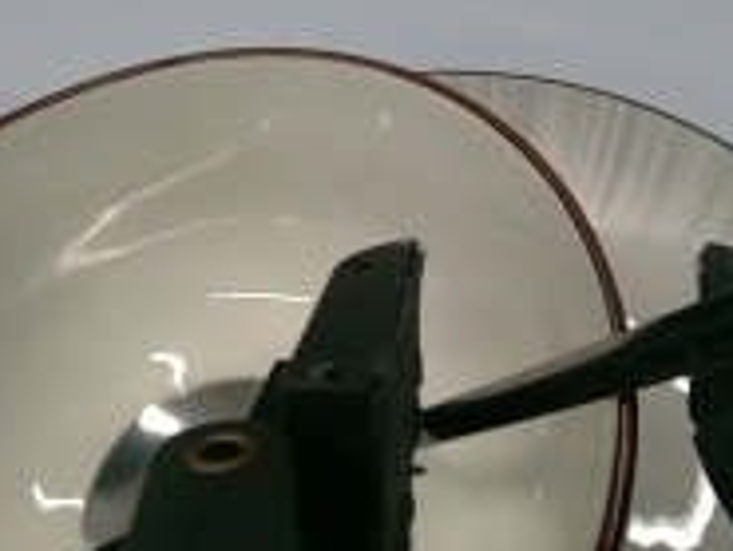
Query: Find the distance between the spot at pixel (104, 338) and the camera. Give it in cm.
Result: 14.8 cm
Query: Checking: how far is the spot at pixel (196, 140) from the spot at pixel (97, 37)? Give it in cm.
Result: 14.9 cm
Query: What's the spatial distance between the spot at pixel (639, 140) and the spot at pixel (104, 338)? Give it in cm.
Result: 10.7 cm
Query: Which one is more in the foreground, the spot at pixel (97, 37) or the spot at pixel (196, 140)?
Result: the spot at pixel (196, 140)
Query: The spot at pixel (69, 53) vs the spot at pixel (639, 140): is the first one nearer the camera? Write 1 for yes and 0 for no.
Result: 0
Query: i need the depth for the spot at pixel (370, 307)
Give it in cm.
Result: 8.6 cm
